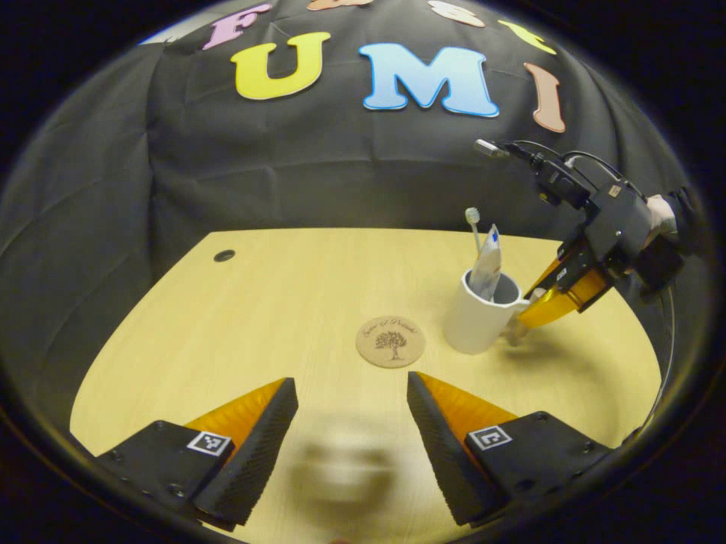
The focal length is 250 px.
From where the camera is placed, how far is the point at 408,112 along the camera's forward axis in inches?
20.62

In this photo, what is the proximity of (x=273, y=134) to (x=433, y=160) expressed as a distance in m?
0.474

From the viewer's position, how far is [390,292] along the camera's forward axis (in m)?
0.446

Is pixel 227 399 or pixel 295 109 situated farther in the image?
pixel 295 109

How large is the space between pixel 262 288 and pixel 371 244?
0.286 m

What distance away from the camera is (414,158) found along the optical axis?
23.75 inches

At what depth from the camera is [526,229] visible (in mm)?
673

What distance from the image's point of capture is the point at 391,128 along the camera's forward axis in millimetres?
556

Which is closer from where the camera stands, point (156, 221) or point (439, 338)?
point (439, 338)

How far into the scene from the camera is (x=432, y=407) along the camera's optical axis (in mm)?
99

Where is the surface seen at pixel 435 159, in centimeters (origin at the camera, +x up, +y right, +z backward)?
(36.3, 20.9, -59.9)

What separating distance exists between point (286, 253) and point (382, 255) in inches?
9.01

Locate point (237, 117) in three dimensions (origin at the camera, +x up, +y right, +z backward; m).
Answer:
(0.551, -0.374, -0.527)

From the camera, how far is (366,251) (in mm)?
567

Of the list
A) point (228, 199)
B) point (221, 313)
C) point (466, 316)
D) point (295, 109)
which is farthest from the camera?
point (228, 199)

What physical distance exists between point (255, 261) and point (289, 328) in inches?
10.07

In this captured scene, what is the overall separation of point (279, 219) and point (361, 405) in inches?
26.22

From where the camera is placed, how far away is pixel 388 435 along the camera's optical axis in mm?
225

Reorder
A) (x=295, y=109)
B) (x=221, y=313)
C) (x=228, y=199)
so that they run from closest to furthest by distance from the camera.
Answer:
(x=221, y=313) → (x=295, y=109) → (x=228, y=199)

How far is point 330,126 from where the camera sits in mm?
562

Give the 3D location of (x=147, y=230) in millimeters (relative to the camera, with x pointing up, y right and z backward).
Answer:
(224, -940, -739)

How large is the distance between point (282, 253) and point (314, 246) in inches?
3.24

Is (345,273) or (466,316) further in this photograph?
(345,273)
